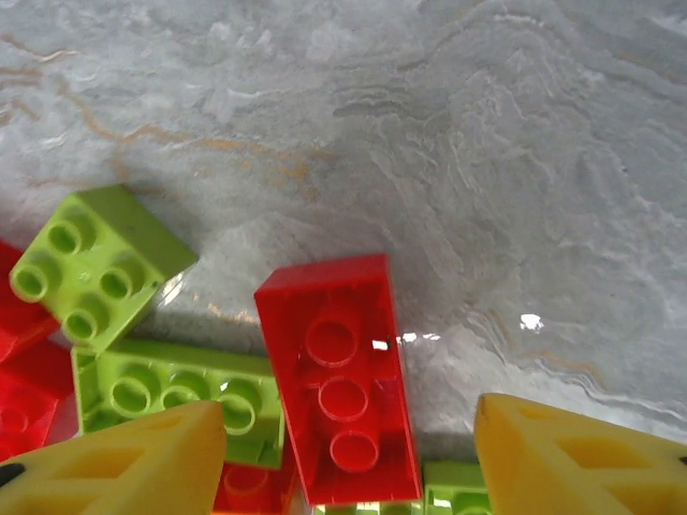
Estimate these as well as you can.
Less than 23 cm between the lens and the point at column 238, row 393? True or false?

true

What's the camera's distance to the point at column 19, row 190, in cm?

Somewhere near 12.3 cm.

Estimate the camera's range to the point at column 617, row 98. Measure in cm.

It's 10.0 cm away.

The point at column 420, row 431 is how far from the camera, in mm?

The point at column 420, row 431 sits about 131 mm away.

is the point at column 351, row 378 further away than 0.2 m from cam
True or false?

false

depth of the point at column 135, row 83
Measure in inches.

4.4 in, roughly.

